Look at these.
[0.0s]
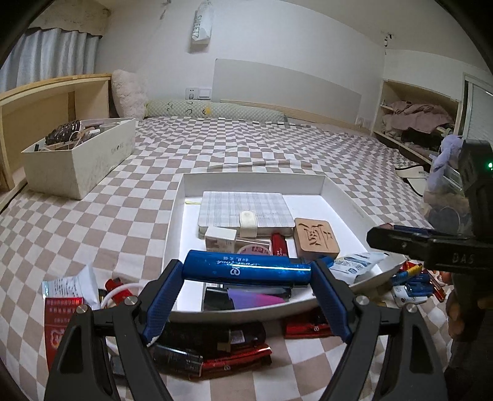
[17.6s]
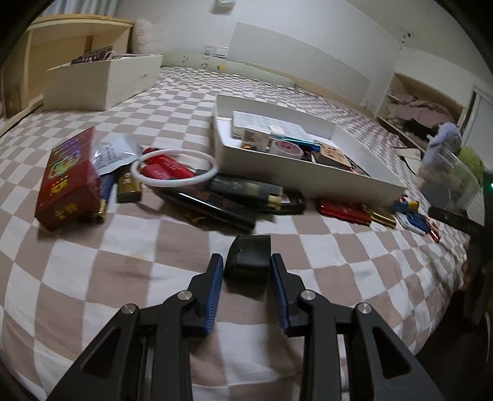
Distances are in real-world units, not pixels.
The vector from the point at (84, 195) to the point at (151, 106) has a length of 0.34 m.
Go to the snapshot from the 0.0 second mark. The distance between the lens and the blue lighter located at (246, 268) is 0.11 m.
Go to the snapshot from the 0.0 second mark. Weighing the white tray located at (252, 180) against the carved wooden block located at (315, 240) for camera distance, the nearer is the carved wooden block.
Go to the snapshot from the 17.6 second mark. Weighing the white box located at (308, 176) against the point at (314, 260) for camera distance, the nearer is the point at (314, 260).
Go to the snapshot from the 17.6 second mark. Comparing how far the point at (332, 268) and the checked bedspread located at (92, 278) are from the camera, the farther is the point at (332, 268).
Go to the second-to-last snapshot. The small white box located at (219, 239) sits 0.24 m from the camera.
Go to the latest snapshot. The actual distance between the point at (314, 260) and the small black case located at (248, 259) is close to 0.07 m.
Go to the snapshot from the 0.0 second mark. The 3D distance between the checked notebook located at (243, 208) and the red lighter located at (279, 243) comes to 0.09 m.
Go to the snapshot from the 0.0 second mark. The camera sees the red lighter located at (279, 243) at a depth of 0.26 m.
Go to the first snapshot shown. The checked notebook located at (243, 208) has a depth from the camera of 0.31 m.
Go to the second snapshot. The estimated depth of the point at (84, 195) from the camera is 0.09 m.
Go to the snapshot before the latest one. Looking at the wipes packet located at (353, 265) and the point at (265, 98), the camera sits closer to the wipes packet located at (353, 265).
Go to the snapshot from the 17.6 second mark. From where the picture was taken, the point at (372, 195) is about 0.23 m away.
